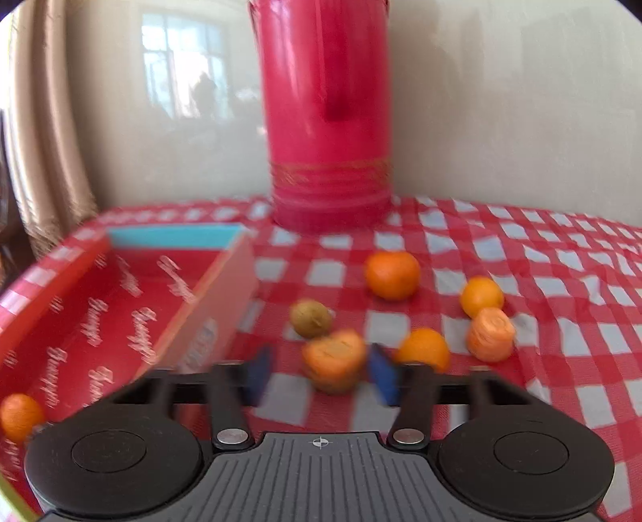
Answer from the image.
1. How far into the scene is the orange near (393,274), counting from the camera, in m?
roughly 0.208 meters
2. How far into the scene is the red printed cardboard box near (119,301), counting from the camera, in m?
roughly 0.238 meters
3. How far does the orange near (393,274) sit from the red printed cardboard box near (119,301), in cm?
roughly 24.5 centimeters
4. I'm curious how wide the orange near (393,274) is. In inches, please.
roughly 1.6 inches
